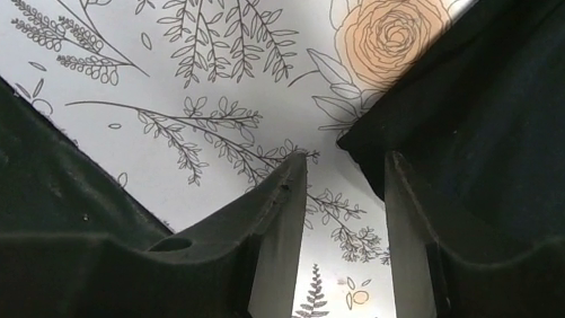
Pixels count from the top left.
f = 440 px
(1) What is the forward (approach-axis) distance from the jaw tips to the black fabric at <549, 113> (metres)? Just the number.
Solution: 0.020
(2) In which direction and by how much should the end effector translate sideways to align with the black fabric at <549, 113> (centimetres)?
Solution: 7.4 to the right
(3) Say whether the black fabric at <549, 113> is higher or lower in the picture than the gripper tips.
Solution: higher
